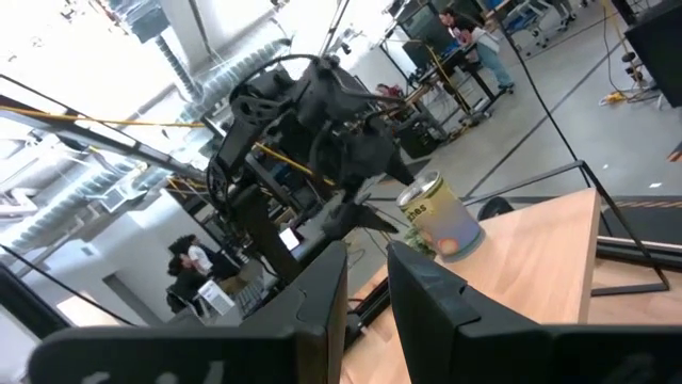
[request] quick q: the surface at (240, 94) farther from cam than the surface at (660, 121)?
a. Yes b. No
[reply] b
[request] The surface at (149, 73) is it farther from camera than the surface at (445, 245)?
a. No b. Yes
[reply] b
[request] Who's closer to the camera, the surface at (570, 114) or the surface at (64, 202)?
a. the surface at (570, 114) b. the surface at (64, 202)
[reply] a
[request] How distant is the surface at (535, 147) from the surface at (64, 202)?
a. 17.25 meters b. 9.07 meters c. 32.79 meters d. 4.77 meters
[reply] d
